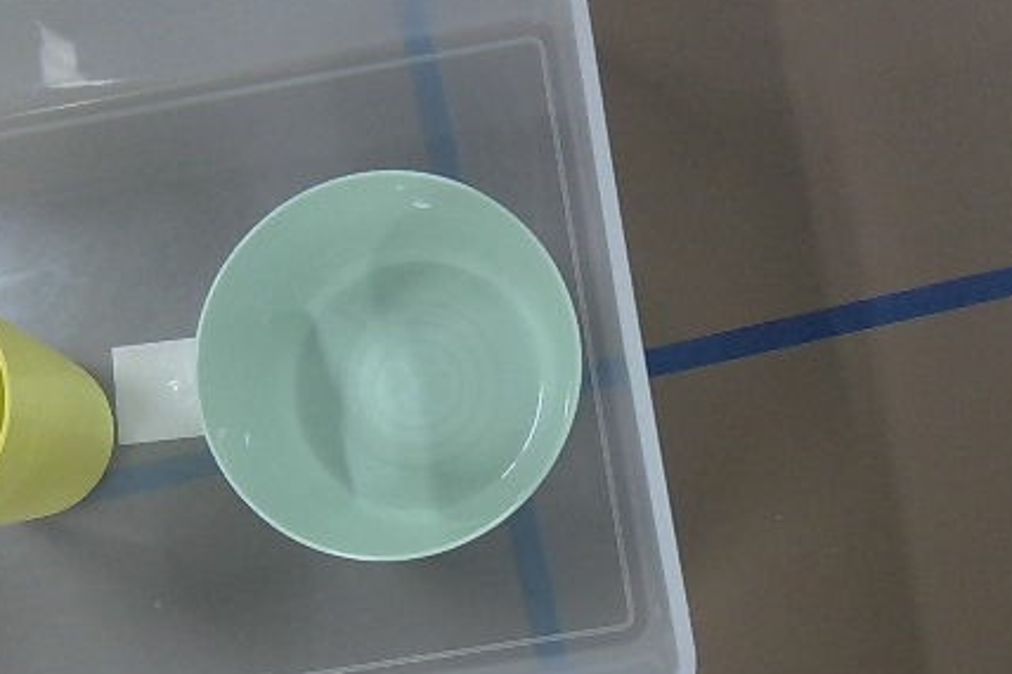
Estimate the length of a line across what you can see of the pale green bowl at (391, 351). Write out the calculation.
Physical span ~ 11.9 cm
Opposite edges: (356, 176), (422, 554)
Span in the image = sqrt((422 - 356)**2 + (554 - 176)**2) = 384 px
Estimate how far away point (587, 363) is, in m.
0.38
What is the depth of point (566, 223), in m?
0.38
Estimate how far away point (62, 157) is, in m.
0.39
